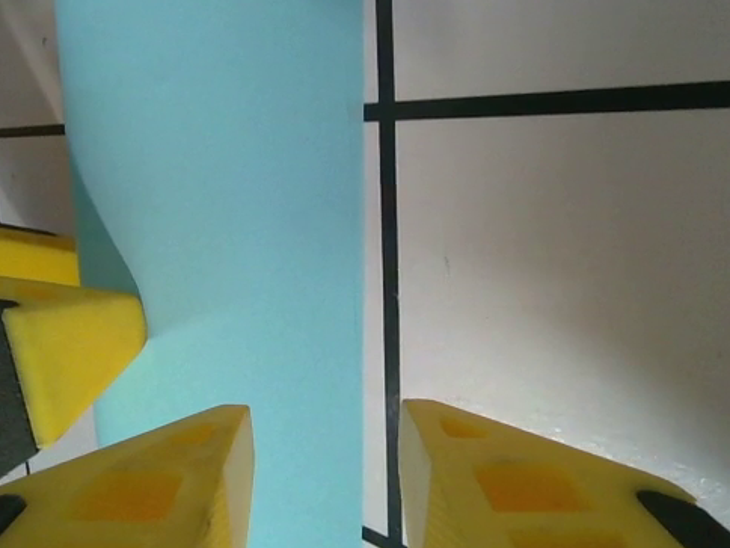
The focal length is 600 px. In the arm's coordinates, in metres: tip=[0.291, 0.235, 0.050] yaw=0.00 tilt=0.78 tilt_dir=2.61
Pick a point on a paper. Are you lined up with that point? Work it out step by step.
Paper: pixel (228, 148)
Spot straight below the gripper: (445, 364)
Error right in the picture ≈ -0.057 m
Error up in the picture ≈ 0.045 m
Picture right, in the arm's axes = (cos(yaw), sin(yaw)) = (cos(0.00), sin(0.00)) = (1.000, 0.000)
Picture up, in the arm's axes = (-sin(yaw), cos(yaw)) = (0.000, 1.000)
Move = error right × picture right + error up × picture up = -0.057 × (1.000, 0.000) + 0.045 × (0.000, 1.000) = (-0.057, 0.045) m
Target = tip + move = (0.291, 0.235) + (-0.057, 0.045) = (0.234, 0.280) m
Distance to move = √((-0.057)² + 0.045²) = 0.073 m
Lined up (within 0.02 m)? 0.073 ≥ 0.02, so no
